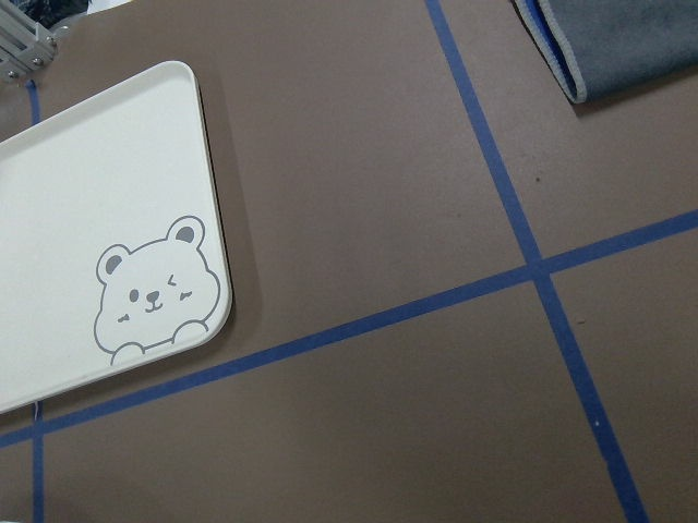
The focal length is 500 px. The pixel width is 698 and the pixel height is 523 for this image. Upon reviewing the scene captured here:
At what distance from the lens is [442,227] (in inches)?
13.23

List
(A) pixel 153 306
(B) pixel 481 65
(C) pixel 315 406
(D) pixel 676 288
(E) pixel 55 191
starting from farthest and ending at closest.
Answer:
1. (E) pixel 55 191
2. (A) pixel 153 306
3. (B) pixel 481 65
4. (C) pixel 315 406
5. (D) pixel 676 288

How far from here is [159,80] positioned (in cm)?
46.1

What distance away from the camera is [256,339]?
35.5cm

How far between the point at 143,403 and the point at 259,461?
104 millimetres

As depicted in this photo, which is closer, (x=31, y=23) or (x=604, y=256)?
(x=604, y=256)

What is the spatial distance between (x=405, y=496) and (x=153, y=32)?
466 mm

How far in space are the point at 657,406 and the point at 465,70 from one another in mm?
250

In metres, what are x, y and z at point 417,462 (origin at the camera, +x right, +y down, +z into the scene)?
(0.039, 0.120, 0.298)

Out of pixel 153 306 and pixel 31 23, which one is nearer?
pixel 153 306

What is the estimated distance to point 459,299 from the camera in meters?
0.318

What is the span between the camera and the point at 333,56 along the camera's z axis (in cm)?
40.8

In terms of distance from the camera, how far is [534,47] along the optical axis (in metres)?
0.353

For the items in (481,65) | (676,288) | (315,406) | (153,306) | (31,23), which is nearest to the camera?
(676,288)

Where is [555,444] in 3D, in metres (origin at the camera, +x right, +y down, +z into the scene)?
(0.113, 0.102, 0.278)

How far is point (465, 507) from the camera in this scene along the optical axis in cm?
28.3

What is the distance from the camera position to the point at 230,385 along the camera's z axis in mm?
351

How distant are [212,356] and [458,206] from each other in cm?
20.3

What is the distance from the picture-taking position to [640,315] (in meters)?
0.284

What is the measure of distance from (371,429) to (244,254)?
15.8 cm

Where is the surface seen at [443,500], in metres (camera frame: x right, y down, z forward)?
(0.053, 0.138, 0.288)

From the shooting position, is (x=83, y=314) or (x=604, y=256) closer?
(x=604, y=256)

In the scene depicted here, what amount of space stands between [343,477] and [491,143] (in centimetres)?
23.8
